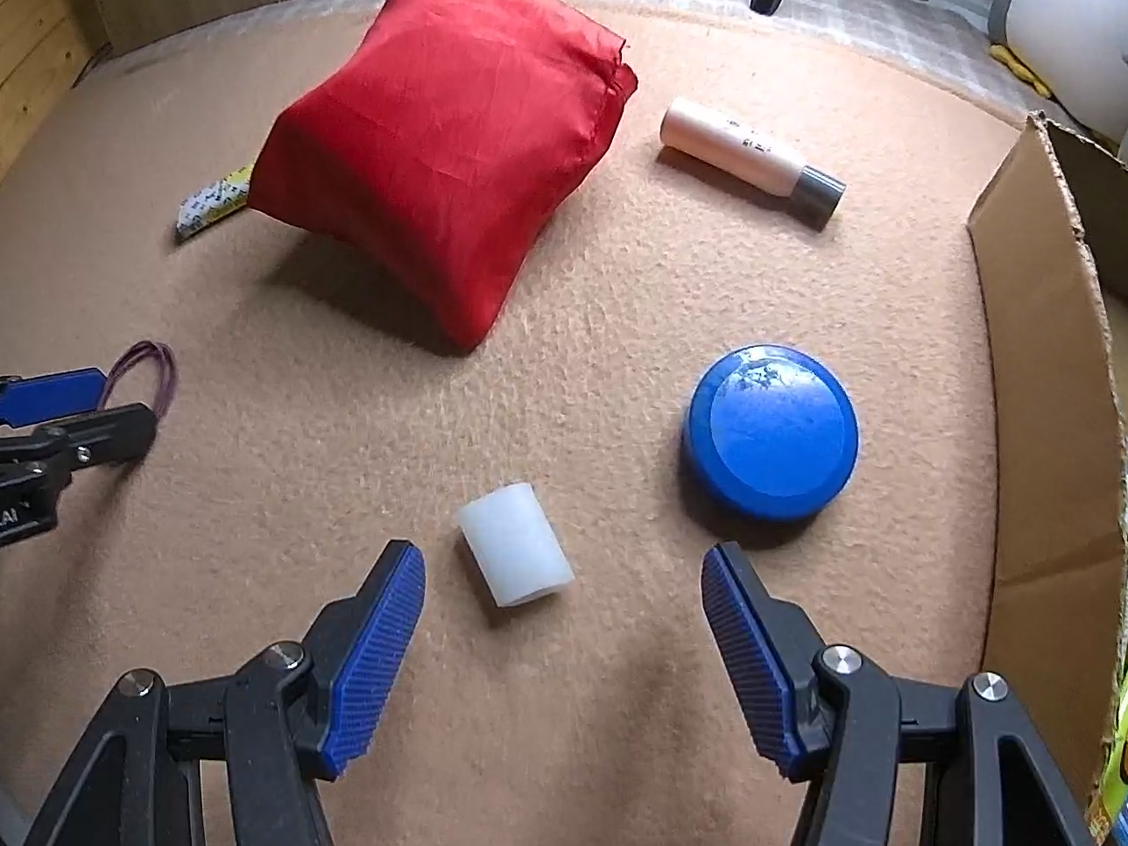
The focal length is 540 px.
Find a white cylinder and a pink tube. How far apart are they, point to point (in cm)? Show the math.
White cylinder: at (515, 545), depth ≈ 13.3 cm
Pink tube: at (751, 164), depth ≈ 17.2 cm
Offset in the image plane ≈ 14.7 cm
Depth offset = 17.2 − 13.3 = 3.9 cm
Total distance = √(offset in the image plane² + depth offset²) = √(14.7² + 3.9²) = 15.2 cm
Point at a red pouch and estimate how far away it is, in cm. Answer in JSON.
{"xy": [454, 155], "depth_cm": 14.4}
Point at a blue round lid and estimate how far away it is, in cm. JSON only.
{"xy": [769, 431], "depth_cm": 13.6}
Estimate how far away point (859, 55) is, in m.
0.216
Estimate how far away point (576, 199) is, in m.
0.186
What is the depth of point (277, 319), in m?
0.180
